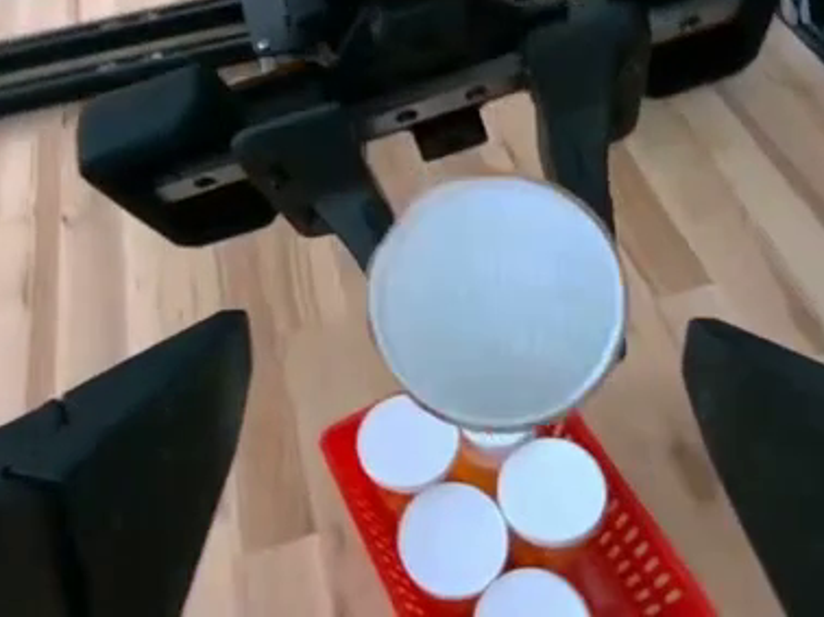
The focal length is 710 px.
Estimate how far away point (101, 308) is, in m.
0.450
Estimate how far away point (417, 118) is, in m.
0.197
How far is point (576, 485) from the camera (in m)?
0.296
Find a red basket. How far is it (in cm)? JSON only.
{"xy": [631, 574], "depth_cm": 31.9}
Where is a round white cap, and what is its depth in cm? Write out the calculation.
Position in the image: (552, 493)
Opposite edges: (551, 439), (551, 546)
Size in the image = 546 - 439 = 107 px
True size ~ 4.4 cm
Depth = focal length * true size / size in the image = 710 * 4.4 / 107 = 29.2 cm
